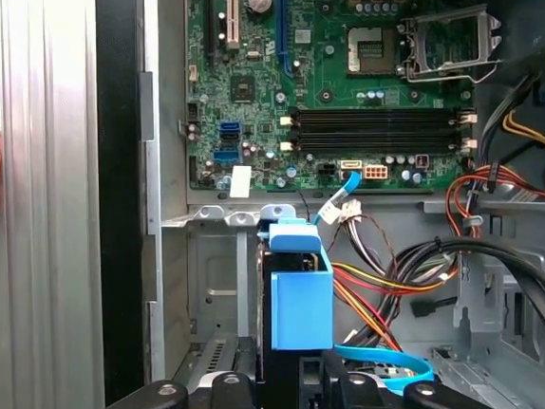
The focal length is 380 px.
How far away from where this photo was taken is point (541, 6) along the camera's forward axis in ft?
0.825

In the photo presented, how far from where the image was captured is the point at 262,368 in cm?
13.0

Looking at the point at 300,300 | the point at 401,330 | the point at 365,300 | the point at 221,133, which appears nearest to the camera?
the point at 300,300

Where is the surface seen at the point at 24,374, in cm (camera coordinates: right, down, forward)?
(-23.7, 16.2, 34.8)

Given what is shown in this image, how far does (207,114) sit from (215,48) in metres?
0.056

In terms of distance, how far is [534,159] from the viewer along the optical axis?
1.086 feet

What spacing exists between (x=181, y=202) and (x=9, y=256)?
184 mm

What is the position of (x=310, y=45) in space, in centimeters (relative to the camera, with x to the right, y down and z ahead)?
(3.3, -13.6, 32.2)

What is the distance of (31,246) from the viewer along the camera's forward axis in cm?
34.6

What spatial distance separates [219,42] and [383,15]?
140mm

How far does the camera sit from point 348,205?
0.326 m

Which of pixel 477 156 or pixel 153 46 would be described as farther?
pixel 477 156

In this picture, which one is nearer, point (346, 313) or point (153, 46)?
point (153, 46)

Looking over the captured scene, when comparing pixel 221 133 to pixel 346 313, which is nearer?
pixel 221 133

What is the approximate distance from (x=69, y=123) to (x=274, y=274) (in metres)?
0.304

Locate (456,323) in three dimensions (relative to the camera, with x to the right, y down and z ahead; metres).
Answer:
(0.139, 0.090, 0.283)

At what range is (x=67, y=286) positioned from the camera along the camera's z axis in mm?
347

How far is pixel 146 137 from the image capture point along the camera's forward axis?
0.569ft

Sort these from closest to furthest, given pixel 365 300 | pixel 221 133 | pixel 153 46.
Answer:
pixel 153 46
pixel 365 300
pixel 221 133

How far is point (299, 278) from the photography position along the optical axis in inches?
4.93

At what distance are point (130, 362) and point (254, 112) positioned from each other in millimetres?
222

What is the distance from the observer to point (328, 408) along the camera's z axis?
0.119 m

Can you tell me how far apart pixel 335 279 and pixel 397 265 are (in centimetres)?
5.1
